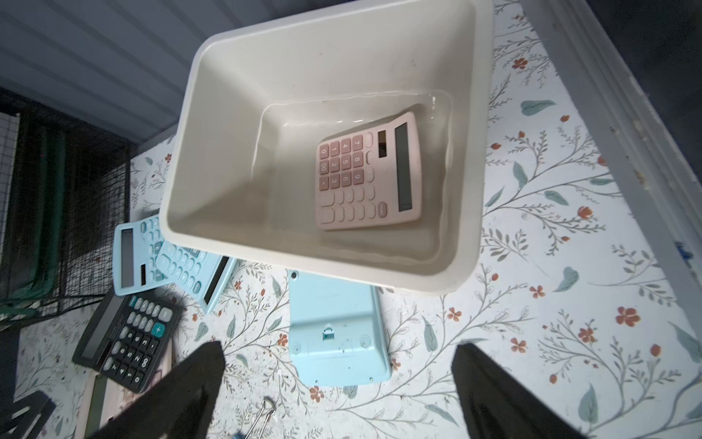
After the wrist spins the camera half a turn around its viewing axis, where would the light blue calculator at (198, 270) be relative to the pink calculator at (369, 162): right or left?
right
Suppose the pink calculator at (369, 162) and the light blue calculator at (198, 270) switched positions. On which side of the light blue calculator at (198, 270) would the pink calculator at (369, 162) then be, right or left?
left
